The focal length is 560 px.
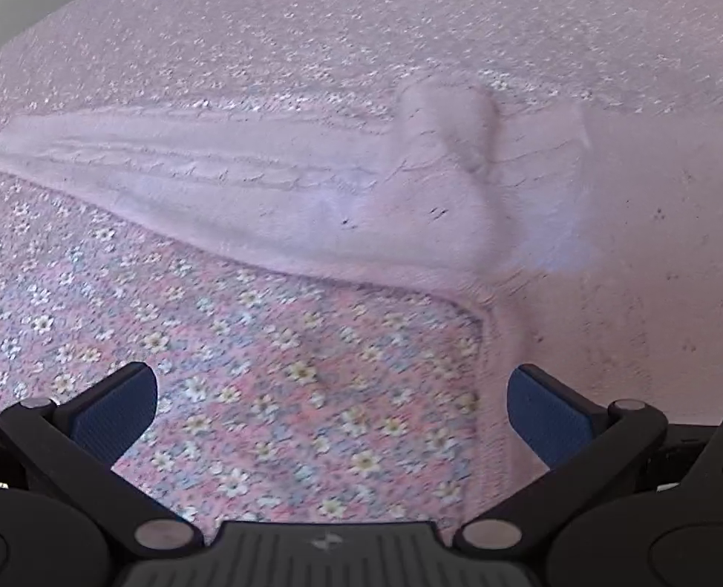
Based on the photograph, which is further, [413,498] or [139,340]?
[139,340]

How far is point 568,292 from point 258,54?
347 mm

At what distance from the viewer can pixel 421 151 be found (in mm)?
304

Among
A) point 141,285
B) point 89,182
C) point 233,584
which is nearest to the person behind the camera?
point 233,584

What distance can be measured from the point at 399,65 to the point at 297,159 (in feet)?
0.50

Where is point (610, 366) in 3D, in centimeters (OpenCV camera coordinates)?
(10.8, 3.3, 22.4)

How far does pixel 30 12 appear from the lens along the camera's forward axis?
1.46 m

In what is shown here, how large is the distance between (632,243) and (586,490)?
239 millimetres

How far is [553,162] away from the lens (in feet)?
1.07

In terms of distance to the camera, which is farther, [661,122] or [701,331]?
[661,122]

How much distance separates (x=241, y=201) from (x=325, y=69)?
0.18m

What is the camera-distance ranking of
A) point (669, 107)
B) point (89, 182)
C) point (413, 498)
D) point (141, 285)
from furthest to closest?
1. point (669, 107)
2. point (89, 182)
3. point (141, 285)
4. point (413, 498)

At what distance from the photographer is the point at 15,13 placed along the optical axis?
140.3cm

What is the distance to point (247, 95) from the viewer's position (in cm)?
39.7

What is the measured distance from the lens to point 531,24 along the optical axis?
1.619ft

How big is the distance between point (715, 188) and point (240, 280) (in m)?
0.30

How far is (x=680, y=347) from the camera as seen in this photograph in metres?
0.23

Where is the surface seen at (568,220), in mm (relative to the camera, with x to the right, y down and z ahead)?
(114, -39, 289)

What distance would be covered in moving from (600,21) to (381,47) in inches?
10.14

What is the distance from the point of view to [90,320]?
0.25 meters

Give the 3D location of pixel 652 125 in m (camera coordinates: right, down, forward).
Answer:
(0.214, -0.117, 0.353)

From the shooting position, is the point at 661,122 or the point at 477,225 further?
the point at 661,122

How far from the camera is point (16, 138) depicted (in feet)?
1.26
